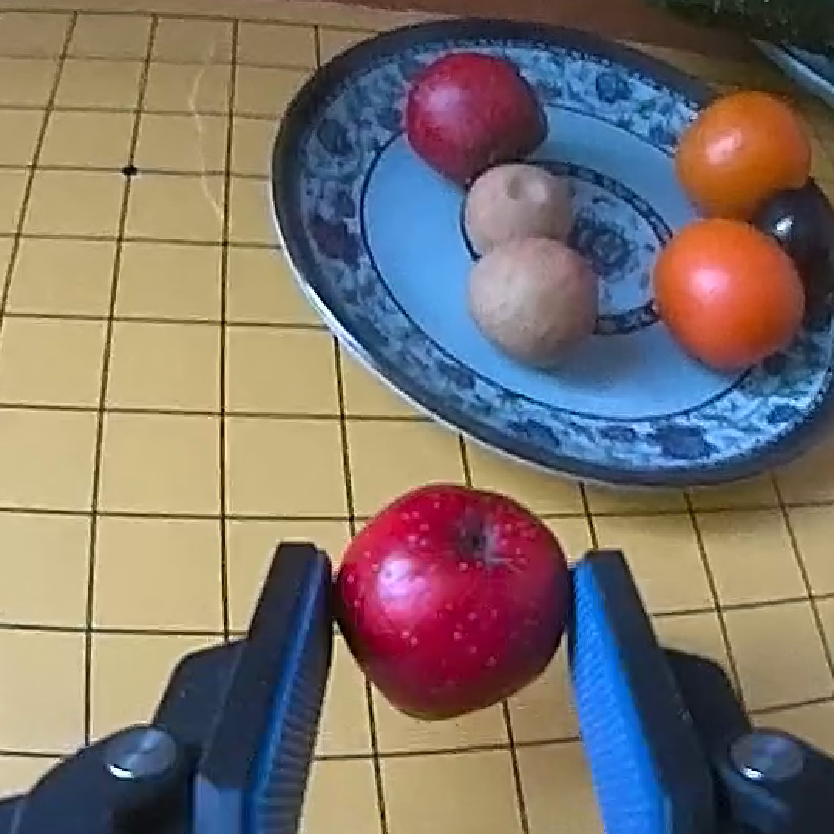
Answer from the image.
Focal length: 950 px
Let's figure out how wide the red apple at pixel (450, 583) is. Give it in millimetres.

29 mm.

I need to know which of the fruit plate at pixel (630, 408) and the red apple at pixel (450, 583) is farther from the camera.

The fruit plate.

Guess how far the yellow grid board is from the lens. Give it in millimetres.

167 mm.

